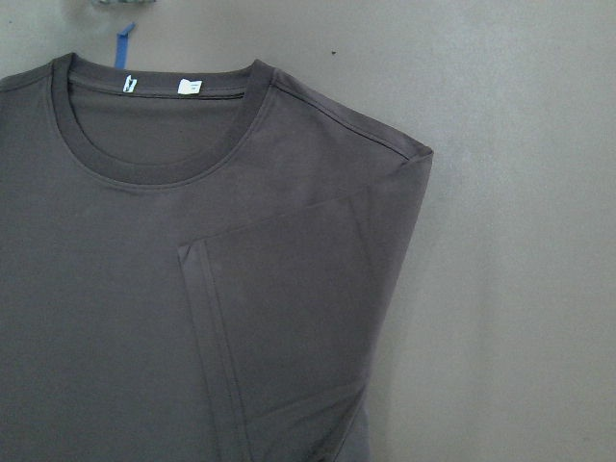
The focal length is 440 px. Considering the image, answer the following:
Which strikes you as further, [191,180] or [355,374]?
[191,180]

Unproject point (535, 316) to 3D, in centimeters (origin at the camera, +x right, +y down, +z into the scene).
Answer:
(15.2, 5.8, 29.8)

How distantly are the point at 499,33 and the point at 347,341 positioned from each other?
0.258 metres

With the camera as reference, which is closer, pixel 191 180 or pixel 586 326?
pixel 586 326

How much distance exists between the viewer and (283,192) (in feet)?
1.112

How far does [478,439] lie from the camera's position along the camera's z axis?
0.288 meters

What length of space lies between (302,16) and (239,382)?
11.49 inches

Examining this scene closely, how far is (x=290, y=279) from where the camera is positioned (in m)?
0.326

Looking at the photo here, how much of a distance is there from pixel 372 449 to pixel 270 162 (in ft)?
0.711

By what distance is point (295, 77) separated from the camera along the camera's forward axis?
357mm

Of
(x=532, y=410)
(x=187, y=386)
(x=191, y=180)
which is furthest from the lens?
(x=191, y=180)

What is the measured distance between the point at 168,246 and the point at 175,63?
0.516 feet

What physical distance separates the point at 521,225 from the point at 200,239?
23.4 centimetres

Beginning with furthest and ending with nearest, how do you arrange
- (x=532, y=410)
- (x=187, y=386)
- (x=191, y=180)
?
(x=191, y=180), (x=187, y=386), (x=532, y=410)

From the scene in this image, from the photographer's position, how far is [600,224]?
11.91 inches

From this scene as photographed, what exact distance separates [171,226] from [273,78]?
0.142 metres

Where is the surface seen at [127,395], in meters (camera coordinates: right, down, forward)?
(-0.134, 0.122, 0.327)

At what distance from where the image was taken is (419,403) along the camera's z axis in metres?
0.298

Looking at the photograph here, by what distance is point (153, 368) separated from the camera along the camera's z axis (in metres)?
0.328

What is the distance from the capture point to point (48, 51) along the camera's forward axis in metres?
0.398

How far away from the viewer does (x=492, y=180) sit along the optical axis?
319 millimetres

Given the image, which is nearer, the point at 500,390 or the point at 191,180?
the point at 500,390

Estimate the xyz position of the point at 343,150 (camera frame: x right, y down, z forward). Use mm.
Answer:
(26, -60, 337)
